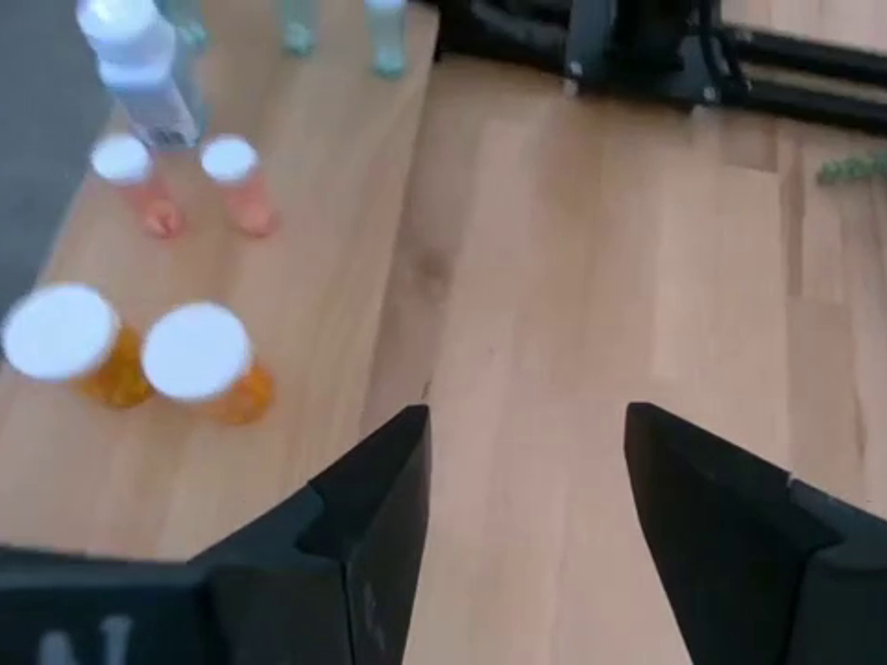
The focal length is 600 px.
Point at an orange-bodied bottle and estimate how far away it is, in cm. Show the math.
Position in the image: (122, 159)
Edges: (103, 139), (181, 229)
Span in pixels = sqrt((181 - 103)^2 + (229 - 139)^2) = 119 px
True span: about 6.4 cm
Depth = focal length * true span / span in pixels = 600 * 6.4 / 119 = 32.3 cm
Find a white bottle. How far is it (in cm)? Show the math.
Position in the image: (143, 61)
Edges: (110, 89), (181, 46)
Span in pixels = sqrt((181 - 110)^2 + (89 - 46)^2) = 83 px
True span: about 4.5 cm
Depth = focal length * true span / span in pixels = 600 * 4.5 / 83 = 32.5 cm
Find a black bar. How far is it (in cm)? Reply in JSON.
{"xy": [871, 67], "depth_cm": 49.7}
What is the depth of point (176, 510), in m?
0.30
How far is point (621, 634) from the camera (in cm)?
33.6
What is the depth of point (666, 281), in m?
0.43
